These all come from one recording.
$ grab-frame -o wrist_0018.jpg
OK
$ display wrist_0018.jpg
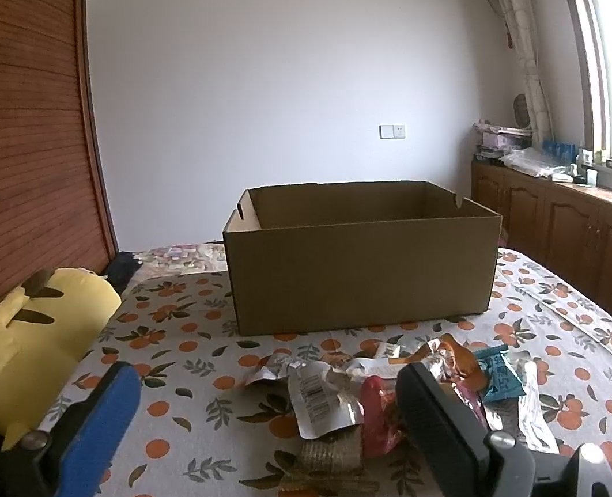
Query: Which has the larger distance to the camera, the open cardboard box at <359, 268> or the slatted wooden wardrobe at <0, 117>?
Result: slatted wooden wardrobe
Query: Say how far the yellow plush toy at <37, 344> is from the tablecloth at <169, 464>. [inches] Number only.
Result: 16.6
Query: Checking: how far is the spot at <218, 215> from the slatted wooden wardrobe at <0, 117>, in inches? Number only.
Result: 64.8
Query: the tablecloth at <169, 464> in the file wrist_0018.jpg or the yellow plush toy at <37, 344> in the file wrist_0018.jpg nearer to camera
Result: tablecloth
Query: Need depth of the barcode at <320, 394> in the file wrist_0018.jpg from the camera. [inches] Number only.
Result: 9.8
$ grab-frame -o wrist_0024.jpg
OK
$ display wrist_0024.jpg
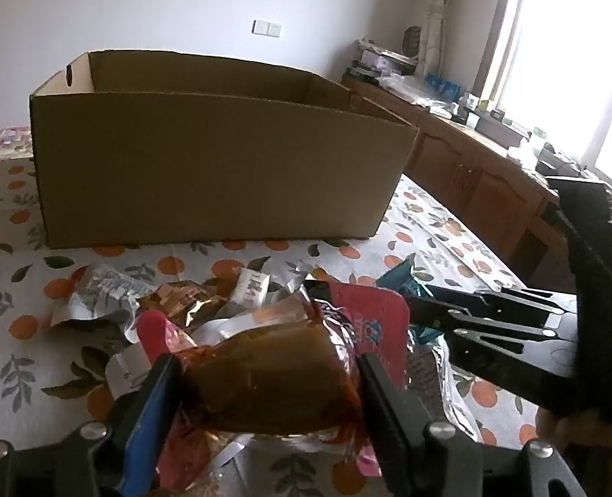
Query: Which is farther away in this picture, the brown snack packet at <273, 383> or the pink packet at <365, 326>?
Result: pink packet
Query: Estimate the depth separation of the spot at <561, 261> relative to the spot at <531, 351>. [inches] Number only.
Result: 41.3
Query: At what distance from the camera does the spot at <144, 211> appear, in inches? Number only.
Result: 9.4
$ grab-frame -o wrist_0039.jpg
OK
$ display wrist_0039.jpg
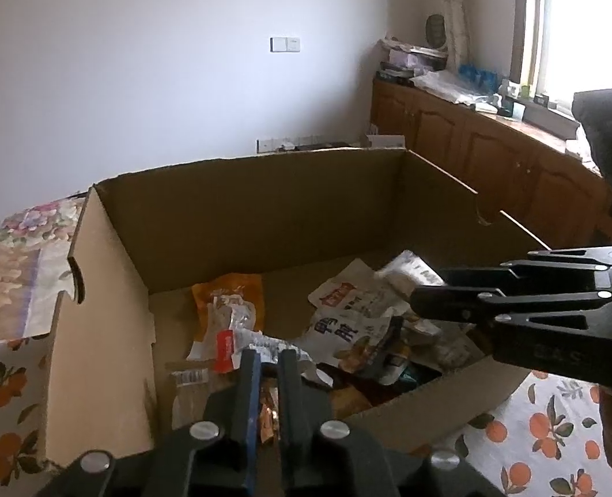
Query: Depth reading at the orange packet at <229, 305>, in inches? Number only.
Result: 11.4
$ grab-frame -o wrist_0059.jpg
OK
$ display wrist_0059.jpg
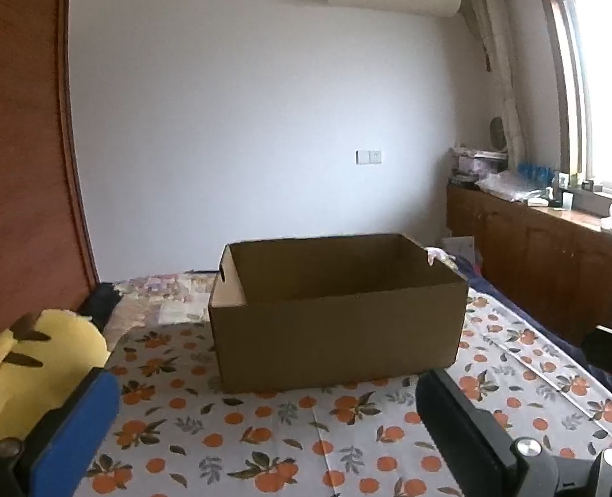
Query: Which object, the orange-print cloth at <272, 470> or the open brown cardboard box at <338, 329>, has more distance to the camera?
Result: open brown cardboard box
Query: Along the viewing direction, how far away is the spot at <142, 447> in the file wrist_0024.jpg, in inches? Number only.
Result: 2.6
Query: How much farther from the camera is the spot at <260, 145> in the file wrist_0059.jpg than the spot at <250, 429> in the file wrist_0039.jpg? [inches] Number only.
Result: 79.0
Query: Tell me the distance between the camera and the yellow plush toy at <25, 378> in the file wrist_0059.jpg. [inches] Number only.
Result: 17.8
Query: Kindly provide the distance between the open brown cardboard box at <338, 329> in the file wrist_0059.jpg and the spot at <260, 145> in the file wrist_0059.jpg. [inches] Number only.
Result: 73.7
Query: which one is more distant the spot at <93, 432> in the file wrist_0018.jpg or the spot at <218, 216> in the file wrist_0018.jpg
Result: spot at <218, 216> in the file wrist_0018.jpg
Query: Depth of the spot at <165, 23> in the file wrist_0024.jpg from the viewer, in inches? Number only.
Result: 60.2
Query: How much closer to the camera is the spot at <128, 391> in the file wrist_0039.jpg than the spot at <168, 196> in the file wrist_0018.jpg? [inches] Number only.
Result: 76.1
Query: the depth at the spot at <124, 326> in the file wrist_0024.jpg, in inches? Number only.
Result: 6.9
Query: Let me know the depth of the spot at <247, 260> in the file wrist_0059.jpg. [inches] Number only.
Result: 23.1
